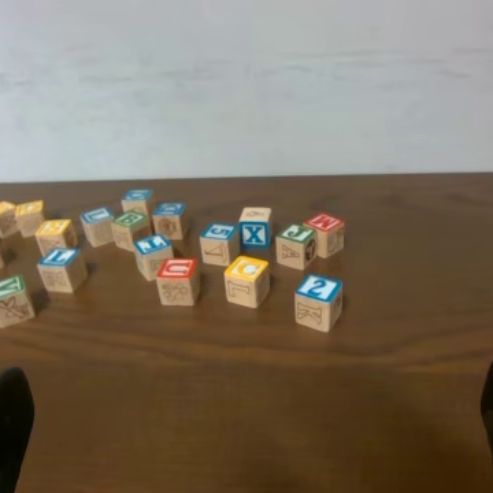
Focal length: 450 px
**If a cursor that belongs on the green block at <4, 288> sat on the red-lettered cube at <178, 280> instead, which way would it be off, right or left?
(1) right
(2) left**
(1) right

**To tow the green block at <4, 288> closer to the centre of the photo, which side of it should the rope be tied to, left or right?
(1) left
(2) right**
(2) right

**Is the gripper's right side, from the camera's view, the side facing the red-lettered cube at <178, 280>?
(1) no
(2) yes**
(1) no

